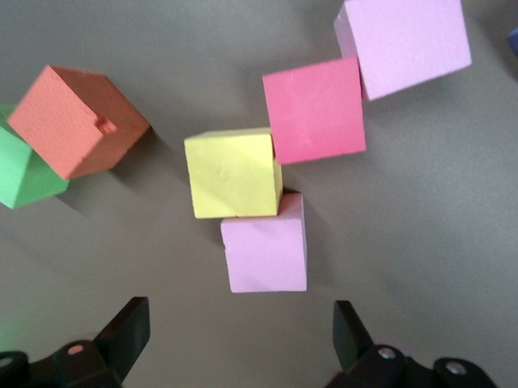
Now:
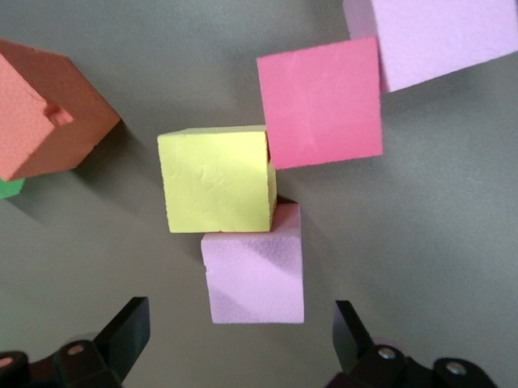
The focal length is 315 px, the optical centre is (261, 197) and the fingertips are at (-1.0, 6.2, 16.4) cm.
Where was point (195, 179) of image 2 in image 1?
[215, 174]
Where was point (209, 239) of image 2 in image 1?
[227, 223]
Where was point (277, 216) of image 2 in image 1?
[282, 203]
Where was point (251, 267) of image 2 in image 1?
[262, 245]
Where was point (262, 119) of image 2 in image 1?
[268, 123]
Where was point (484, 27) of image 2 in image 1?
[441, 47]
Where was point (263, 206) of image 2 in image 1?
[270, 195]
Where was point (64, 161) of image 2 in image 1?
[105, 162]
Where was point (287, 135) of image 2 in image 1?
[288, 136]
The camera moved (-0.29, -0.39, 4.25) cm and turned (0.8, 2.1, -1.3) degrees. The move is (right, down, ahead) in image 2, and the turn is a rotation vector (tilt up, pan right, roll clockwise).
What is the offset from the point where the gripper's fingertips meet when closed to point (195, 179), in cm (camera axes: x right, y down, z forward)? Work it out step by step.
Match in image 1: (215, 174)
Lens distortion: small
With the camera's turn undone = (215, 174) rotated by (-0.8, -2.1, 1.3) degrees = (204, 177)
Parallax in x = 204 - 195 = 9 px, too small to triangulate
Estimated depth ≈ 18.1 cm
Right of the camera = (x - centre x) · depth / focal length = (195 - 261) · 18.1 / 315 = -3.8 cm
Down from the camera = (y - centre y) · depth / focal length = (179 - 197) · 18.1 / 315 = -1.0 cm
From the fingertips = (right, down, depth) - fingertips = (-3.8, -1.0, 18.1) - (-1.0, 6.2, 16.4) = (-2.8, -7.2, 1.7) cm
Is that point where the fingertips would close? no
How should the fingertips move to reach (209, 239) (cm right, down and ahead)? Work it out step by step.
Match in image 1: (227, 223)
Lens distortion: small, but the parallax is too slight for a reliable depth
Estimated depth ≈ 18.8 cm
Right of the camera = (x - centre x) · depth / focal length = (209 - 261) · 18.8 / 315 = -3.1 cm
Down from the camera = (y - centre y) · depth / focal length = (239 - 197) · 18.8 / 315 = 2.5 cm
From the fingertips = (right, down, depth) - fingertips = (-3.1, 2.5, 18.8) - (-1.0, 6.2, 16.4) = (-2.1, -3.7, 2.4) cm
Is that point where the fingertips would close? no
